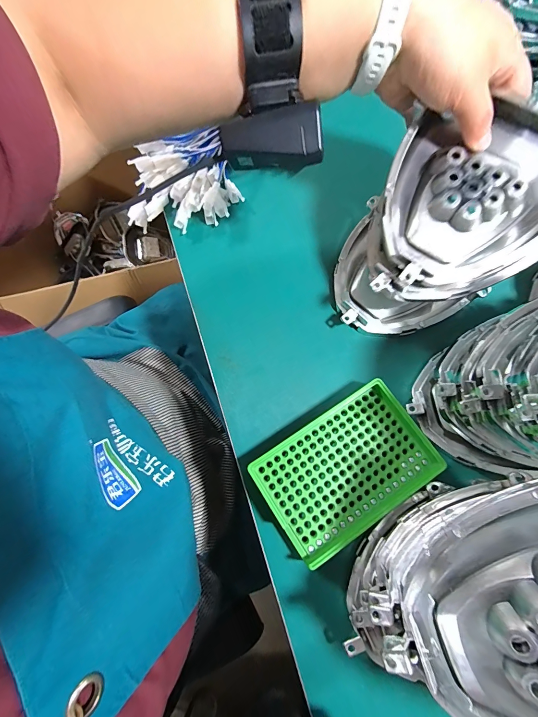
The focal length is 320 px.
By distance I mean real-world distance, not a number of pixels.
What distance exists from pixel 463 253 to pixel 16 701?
0.392 m

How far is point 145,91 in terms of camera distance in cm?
20.2

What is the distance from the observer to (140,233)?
93.2 centimetres

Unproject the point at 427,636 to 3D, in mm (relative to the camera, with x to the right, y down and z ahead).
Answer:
(86, 151, 166)

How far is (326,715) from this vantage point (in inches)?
8.86

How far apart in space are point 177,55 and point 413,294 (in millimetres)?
227

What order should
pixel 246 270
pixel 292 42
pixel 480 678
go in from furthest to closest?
pixel 246 270 → pixel 292 42 → pixel 480 678

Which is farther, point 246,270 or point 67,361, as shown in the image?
point 246,270

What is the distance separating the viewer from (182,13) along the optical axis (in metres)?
0.184

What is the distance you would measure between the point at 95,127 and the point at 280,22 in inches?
5.11

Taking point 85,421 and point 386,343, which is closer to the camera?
point 85,421

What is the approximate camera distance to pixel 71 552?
0.209 m

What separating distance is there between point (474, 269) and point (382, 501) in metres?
0.195

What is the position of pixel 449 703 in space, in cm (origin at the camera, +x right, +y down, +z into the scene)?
(9.1, 17.5, 15.4)

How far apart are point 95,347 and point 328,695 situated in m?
0.448

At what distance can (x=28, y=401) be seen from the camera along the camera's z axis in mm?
216

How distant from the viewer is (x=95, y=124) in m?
0.211

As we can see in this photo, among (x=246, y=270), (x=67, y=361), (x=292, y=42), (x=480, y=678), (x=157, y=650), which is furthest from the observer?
(x=246, y=270)

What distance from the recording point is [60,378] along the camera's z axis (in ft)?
0.849

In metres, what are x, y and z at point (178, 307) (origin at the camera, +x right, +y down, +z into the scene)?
(-0.148, -0.082, 0.518)

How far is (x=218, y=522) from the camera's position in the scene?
1.400 ft

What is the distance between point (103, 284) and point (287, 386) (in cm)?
47.2
